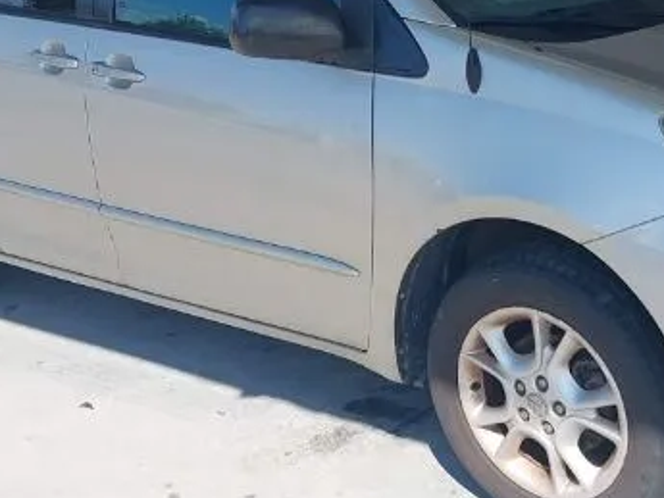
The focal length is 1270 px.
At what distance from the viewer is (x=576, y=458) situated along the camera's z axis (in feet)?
10.2

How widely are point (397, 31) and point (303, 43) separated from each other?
0.24 metres

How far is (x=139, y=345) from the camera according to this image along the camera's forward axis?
4.66m

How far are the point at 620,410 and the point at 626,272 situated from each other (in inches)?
14.2

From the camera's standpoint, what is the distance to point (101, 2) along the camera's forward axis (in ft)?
12.9

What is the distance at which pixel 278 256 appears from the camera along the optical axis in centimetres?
357

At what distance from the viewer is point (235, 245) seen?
367 centimetres

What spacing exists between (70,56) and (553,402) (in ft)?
6.21

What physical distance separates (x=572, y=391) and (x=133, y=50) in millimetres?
1672

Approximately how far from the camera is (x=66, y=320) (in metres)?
5.00

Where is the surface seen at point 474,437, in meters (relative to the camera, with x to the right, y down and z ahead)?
(0.37, 0.48, 3.28)

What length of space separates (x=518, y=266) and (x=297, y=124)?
0.76 meters

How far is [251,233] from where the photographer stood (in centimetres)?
361

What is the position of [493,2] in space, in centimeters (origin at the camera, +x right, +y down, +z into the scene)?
(42, -64, 325)

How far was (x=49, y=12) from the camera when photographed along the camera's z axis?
411cm

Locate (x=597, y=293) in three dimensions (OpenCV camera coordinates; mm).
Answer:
(607, 102, 2870)

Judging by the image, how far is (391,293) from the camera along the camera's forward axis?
3.33 metres

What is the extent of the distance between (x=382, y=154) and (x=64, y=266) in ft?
5.17
